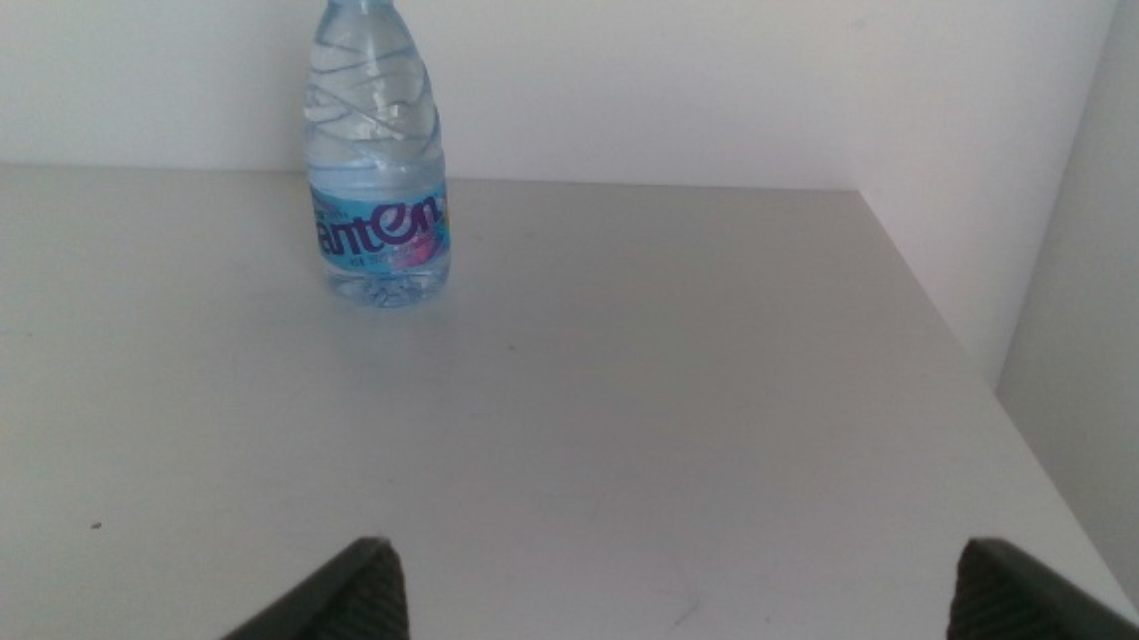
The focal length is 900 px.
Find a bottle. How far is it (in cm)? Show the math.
Location: (372, 130)
Edge pixels: (306, 161), (440, 143)
Span in pixels = √((440 − 306)² + (161 − 143)²) = 135 px
Actual span ≈ 6.5 cm
Distance = focal length × actual span / span in pixels = 900 × 6.5 / 135 = 43.3 cm
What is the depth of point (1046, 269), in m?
0.696
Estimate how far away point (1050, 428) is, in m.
0.690
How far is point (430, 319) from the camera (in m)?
0.472
